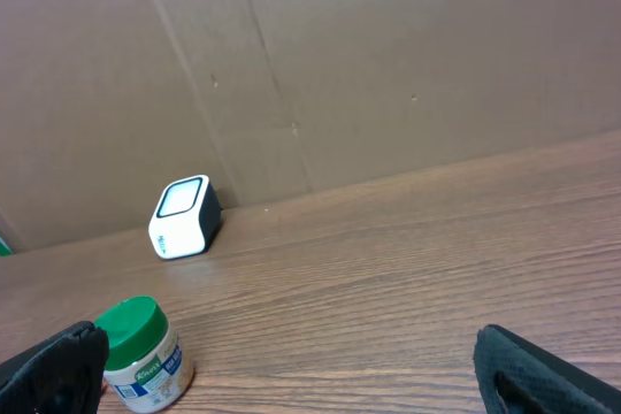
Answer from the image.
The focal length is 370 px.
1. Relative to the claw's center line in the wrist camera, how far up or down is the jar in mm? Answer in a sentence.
Viewed through the wrist-mounted camera, the jar is displaced vertically from the gripper's boresight by 179mm down.
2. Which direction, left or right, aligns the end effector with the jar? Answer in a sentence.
In this image, the jar sits on the gripper's left.
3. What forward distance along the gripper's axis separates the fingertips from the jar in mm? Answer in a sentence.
The jar lies ahead of the gripper tips, along the gripper axis, by 151mm.
